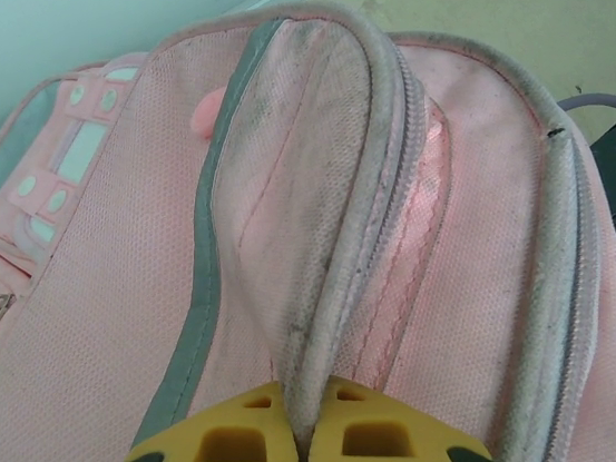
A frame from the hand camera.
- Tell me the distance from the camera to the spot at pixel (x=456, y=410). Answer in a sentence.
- The spot at pixel (x=456, y=410) sits about 9.0 cm away.
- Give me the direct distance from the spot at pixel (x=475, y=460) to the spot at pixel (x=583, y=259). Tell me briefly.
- 5.6 cm
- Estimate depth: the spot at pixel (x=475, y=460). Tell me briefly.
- 6.0 cm, roughly.
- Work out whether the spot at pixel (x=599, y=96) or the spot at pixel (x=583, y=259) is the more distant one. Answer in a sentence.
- The spot at pixel (x=599, y=96) lies farther out.
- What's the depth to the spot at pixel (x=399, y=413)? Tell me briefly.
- Maybe 7.3 cm.
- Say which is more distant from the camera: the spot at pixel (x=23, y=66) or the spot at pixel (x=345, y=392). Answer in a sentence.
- The spot at pixel (x=23, y=66) is further.
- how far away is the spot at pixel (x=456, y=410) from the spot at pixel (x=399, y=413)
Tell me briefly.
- Roughly 2.3 cm in a straight line.
